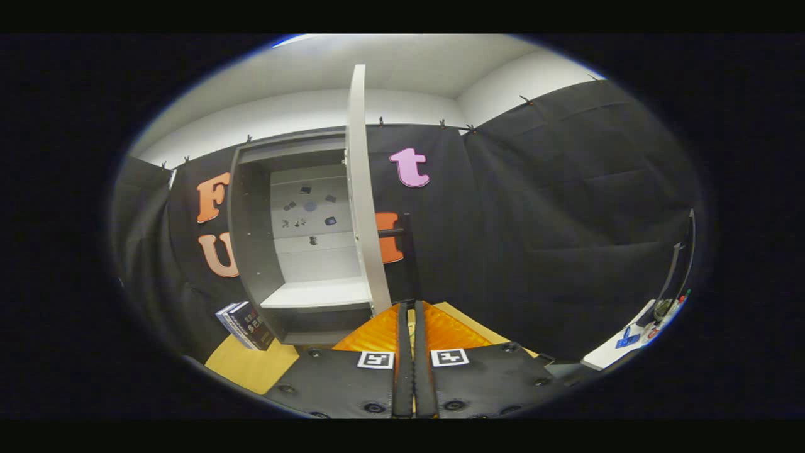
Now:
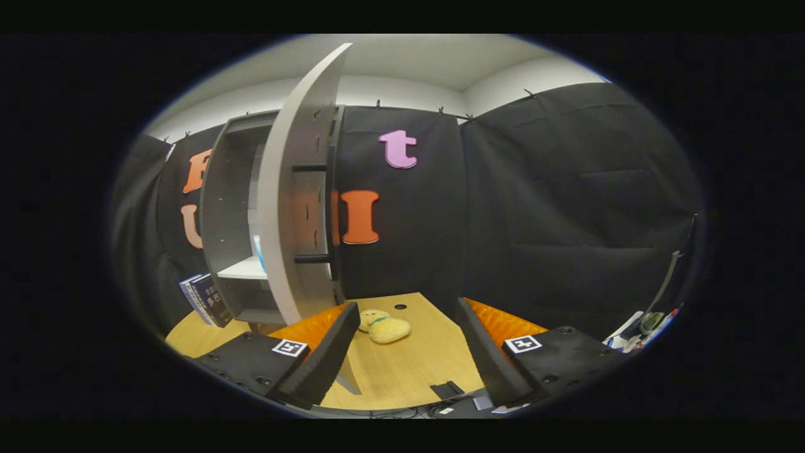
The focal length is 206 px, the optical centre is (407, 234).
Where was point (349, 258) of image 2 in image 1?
hidden
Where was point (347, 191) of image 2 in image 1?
hidden
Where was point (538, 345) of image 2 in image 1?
on the gripper
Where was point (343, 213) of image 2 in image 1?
hidden
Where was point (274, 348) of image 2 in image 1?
on the gripper
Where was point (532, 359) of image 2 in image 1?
on the gripper
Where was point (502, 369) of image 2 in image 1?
on the gripper
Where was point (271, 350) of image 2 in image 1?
on the gripper
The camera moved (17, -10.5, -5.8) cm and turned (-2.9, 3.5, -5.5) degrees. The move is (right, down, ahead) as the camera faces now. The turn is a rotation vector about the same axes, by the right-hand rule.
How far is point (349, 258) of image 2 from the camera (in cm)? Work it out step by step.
Same point in image 1: hidden, so can't triangulate
Depth ≈ 102.1 cm
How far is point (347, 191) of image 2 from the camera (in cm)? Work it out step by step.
Same point in image 1: hidden, so can't triangulate
Depth ≈ 98.5 cm
